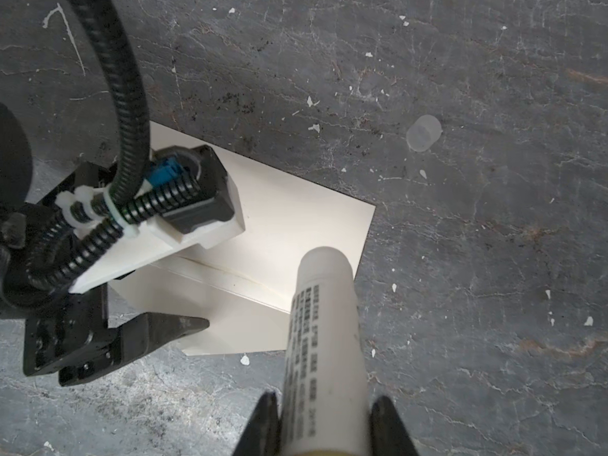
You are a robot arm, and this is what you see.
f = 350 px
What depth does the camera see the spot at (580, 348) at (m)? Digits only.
0.316

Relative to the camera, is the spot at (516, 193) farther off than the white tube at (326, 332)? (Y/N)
Y.

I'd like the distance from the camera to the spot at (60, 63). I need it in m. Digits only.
0.321

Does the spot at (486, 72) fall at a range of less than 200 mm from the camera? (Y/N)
N.

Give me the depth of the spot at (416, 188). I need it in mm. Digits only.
324

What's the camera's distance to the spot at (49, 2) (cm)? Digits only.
32.5

